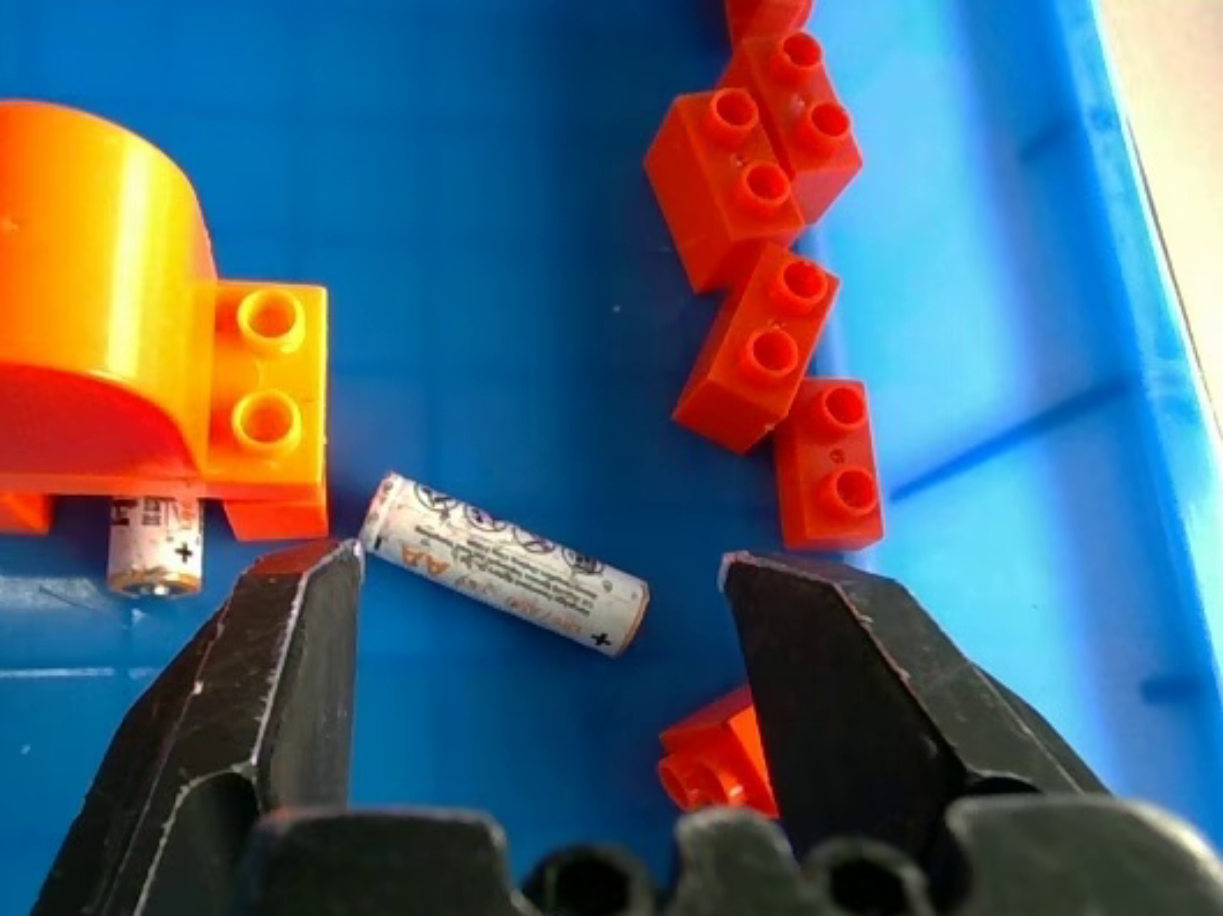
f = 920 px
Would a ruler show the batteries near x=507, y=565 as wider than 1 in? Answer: nope
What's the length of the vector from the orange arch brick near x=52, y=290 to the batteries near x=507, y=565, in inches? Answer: 3.1 in
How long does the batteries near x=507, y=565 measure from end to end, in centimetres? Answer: 4.7 cm
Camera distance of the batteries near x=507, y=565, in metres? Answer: 0.147 m
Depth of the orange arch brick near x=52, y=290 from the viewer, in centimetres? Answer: 9.6 cm
